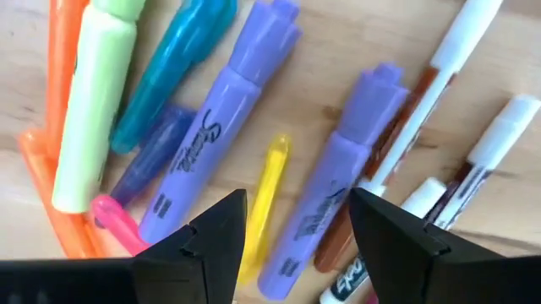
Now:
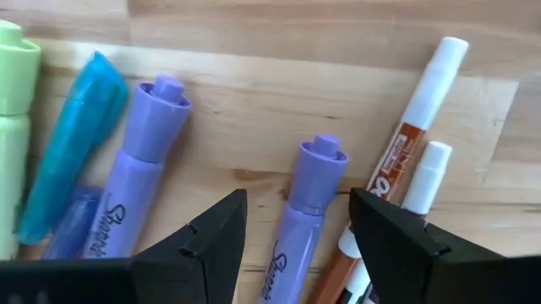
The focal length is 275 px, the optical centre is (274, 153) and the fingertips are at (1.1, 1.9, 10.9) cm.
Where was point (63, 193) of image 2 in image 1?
[158, 107]
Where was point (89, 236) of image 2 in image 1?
[179, 152]
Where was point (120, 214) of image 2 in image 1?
[215, 133]
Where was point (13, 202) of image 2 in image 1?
[113, 109]
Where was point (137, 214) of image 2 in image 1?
[226, 138]
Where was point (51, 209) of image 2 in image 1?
[146, 121]
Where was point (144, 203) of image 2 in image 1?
[235, 127]
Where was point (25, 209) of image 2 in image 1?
[121, 118]
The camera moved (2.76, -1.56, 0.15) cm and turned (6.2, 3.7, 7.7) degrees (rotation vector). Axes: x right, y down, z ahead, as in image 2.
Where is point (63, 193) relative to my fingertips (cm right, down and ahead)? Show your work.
Same point in image 1: (158, 107)
Lens distortion: small
With the camera's turn undone = (158, 107) rotated by (-6.2, -3.7, -7.7) degrees = (134, 154)
Shift in x = 134 − 63 = 71 px
Pixels from centre = 134 − 274 = -140 px
Depth = (focal length × move right − pixels from centre × move ahead) / shift = (275 × 2.76 − (-140) × 0.15) / 71 = (759 − (-21)) / 71 = 780 / 71 = 11.0 cm
Right of the camera ≈ -8.6 cm
Down from the camera ≈ 1.6 cm
Offset = (right, down, depth) − fingertips = (-8.6, 1.6, 11.0) − (1.1, 1.9, 10.9) = (-9.7, -0.3, 0.1) cm
If I closed now, would that point be between the fingertips? no
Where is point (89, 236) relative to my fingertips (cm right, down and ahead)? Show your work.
Same point in image 1: (179, 152)
Lens distortion: small
With the camera's turn undone = (179, 152) rotated by (-6.2, -3.7, -7.7) degrees = (161, 197)
Shift in x = 161 − 89 = 72 px
Pixels from centre = 161 − 274 = -113 px
Depth = (focal length × move right − pixels from centre × move ahead) / shift = (275 × 2.76 − (-113) × 0.15) / 72 = (759 − (-16.95)) / 72 = 775.95 / 72 = 10.8 cm
Right of the camera = (x − centre x) × depth / focal length = (89 − 274) × 10.8 / 275 = -7.3 cm
Down from the camera = (y − centre y) × depth / focal length = (236 − 153) × 10.8 / 275 = 3.3 cm
Offset = (right, down, depth) − fingertips = (-7.3, 3.3, 10.8) − (1.1, 1.9, 10.9) = (-8.4, 1.4, -0.1) cm
If I closed now, would that point be between the fingertips? no
